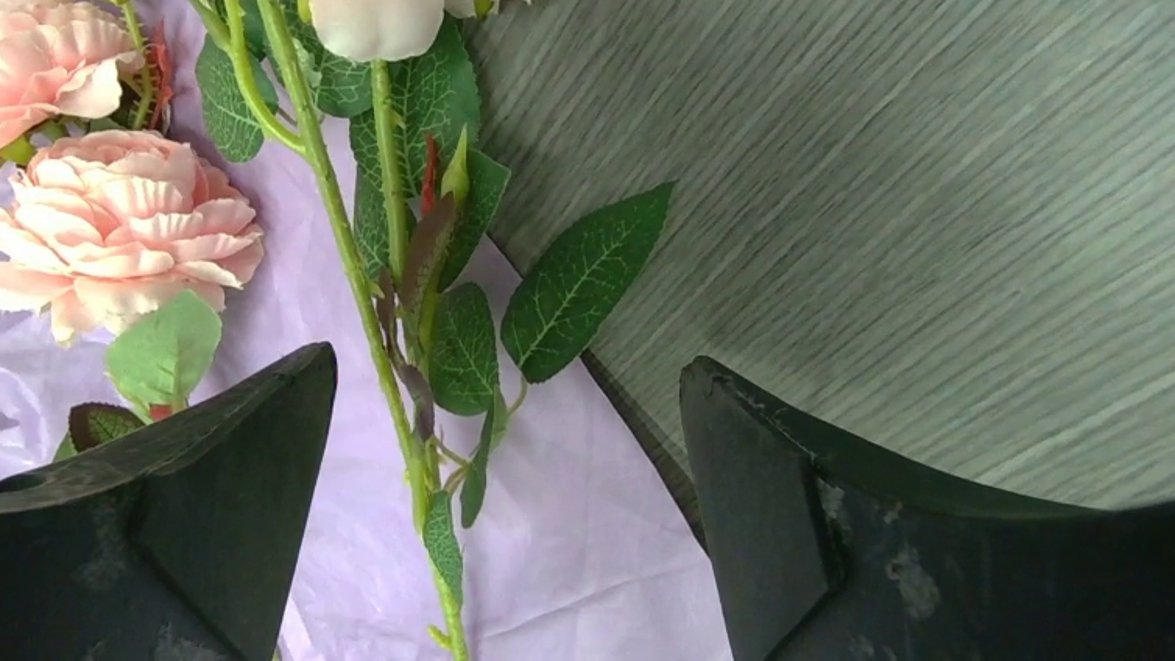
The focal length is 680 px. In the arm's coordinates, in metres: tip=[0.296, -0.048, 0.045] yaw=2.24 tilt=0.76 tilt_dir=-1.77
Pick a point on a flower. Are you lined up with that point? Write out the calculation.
Flower: at (127, 228)
Going straight down, the gripper lands at: (526, 349)
Error right in the picture ~ -0.112 m
Error up in the picture ~ 0.021 m
Picture right, in the arm's axes = (cos(yaw), sin(yaw)) = (cos(2.24), sin(2.24)) = (-0.620, 0.784)
Picture up, in the arm's axes = (-sin(yaw), cos(yaw)) = (-0.784, -0.620)
Move = error right * picture right + error up * picture up = -0.112 * (-0.620, 0.784) + 0.021 * (-0.784, -0.620) = (0.053, -0.101) m
Target = tip + move = (0.296, -0.048) + (0.053, -0.101) = (0.349, -0.149) m
Length of the move = sqrt(0.053**2 + (-0.101)**2) = 0.114 m
Lined up (within 0.02 m)? 0.114 >= 0.02, so no
